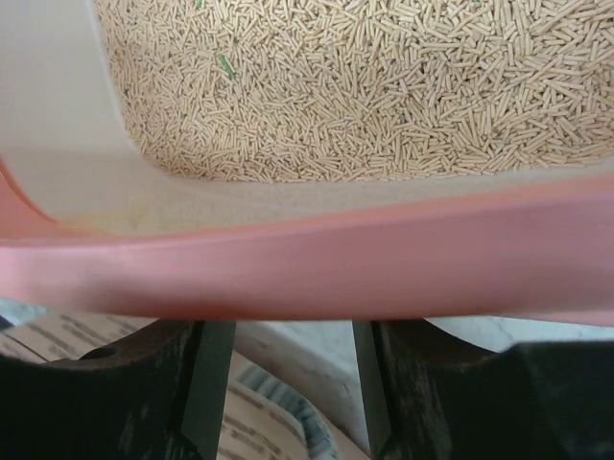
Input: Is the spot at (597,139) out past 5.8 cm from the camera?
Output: yes
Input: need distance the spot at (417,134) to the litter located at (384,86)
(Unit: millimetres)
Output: Looks like 25 mm.
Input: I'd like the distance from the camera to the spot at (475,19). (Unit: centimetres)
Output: It's about 13.8 cm away.
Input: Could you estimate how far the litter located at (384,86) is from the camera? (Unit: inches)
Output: Looks like 6.2 in.
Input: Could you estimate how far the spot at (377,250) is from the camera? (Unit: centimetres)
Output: About 7.7 cm.
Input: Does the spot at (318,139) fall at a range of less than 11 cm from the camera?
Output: no
